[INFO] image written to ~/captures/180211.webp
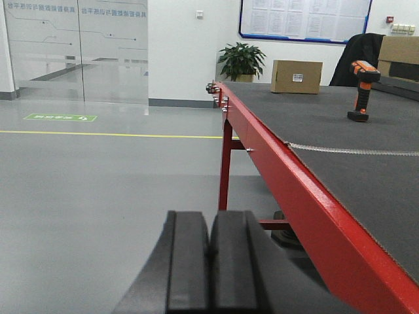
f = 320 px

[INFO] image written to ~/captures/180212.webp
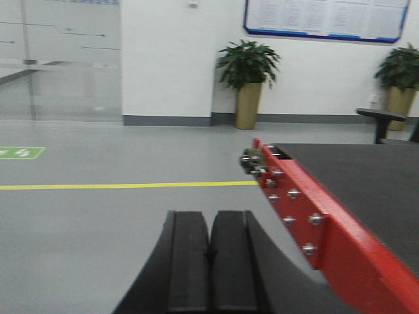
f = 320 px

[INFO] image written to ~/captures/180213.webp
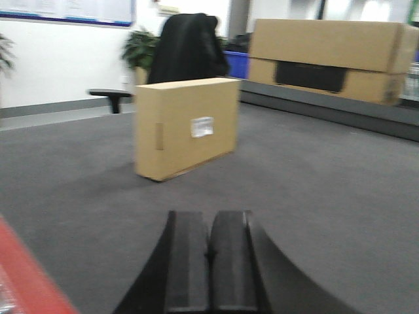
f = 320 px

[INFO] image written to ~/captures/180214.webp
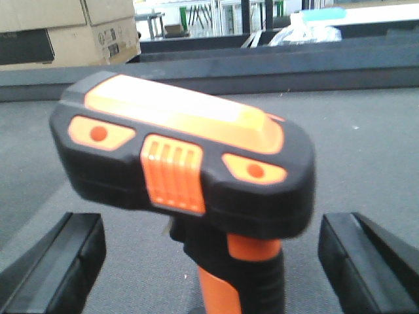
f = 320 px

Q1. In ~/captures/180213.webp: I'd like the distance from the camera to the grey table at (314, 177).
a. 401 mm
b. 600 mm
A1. b. 600 mm

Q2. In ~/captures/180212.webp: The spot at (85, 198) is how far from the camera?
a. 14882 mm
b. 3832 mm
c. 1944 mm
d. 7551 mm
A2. c. 1944 mm

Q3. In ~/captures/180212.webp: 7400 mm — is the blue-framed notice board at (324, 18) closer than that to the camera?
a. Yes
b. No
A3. a. Yes

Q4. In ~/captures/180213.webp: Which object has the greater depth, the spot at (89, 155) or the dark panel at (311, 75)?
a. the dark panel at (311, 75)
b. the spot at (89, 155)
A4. a. the dark panel at (311, 75)

